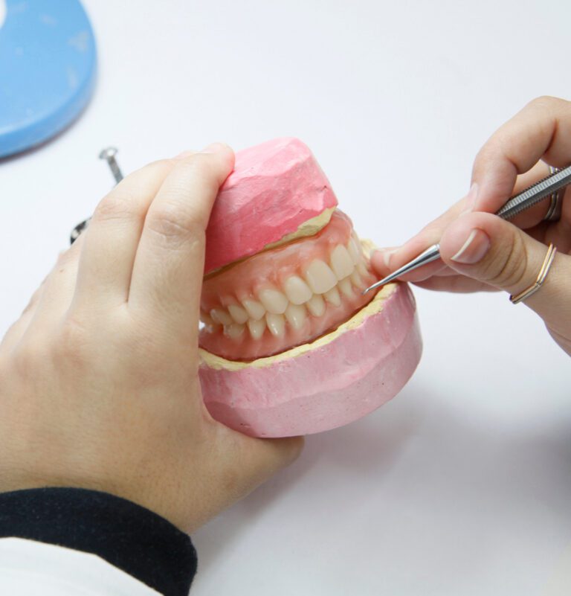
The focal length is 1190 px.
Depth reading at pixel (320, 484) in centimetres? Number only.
39.9
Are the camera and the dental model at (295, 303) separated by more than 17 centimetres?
yes
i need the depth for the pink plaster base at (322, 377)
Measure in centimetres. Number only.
36.8
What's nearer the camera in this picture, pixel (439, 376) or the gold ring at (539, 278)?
gold ring at (539, 278)
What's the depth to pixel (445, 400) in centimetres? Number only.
41.8
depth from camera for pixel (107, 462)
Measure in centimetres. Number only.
35.2
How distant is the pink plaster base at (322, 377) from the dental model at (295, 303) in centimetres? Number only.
2.5
